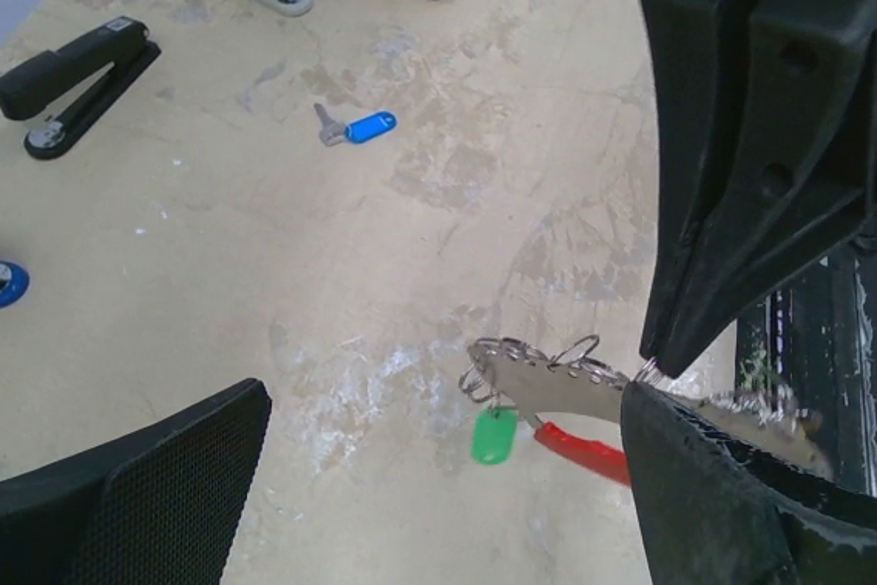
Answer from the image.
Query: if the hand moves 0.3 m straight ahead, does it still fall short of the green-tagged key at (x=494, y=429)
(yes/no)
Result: no
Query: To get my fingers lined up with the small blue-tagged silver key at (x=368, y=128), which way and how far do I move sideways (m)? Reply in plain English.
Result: It comes to 0.085 m to the left.
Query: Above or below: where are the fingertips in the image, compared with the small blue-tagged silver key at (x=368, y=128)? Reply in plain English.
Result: In the image, the fingertips are below the small blue-tagged silver key at (x=368, y=128).
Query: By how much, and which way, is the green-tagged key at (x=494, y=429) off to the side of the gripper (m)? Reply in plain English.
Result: Close to 0.021 m to the right.
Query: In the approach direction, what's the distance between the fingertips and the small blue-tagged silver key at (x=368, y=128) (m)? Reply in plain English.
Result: About 0.386 m along the axis.
